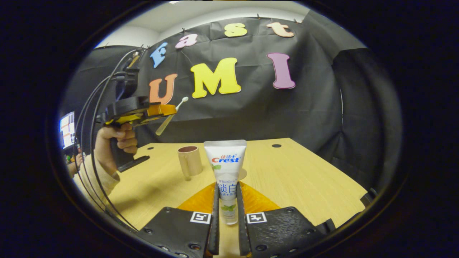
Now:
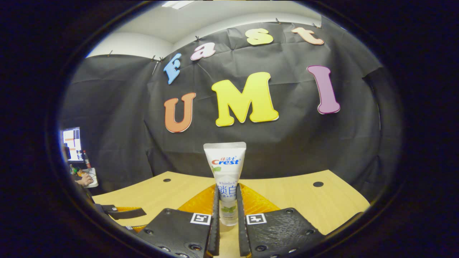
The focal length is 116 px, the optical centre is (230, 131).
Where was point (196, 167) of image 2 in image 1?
[174, 134]
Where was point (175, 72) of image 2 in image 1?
[161, 58]
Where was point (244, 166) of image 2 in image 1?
[213, 130]
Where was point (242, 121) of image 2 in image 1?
[213, 93]
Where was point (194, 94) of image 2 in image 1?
[176, 75]
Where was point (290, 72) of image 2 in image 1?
[254, 57]
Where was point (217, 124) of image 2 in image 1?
[193, 96]
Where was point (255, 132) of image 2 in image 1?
[223, 101]
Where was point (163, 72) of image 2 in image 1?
[150, 58]
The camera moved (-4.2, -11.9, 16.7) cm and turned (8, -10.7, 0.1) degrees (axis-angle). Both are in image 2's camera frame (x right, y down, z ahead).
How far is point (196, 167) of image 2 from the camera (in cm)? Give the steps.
In image 1: (174, 134)
Lens distortion: too large to triangulate
Estimated depth ~ 65.3 cm
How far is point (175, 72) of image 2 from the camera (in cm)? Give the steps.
In image 1: (161, 58)
Lens distortion: too large to triangulate
Estimated depth ~ 83.3 cm
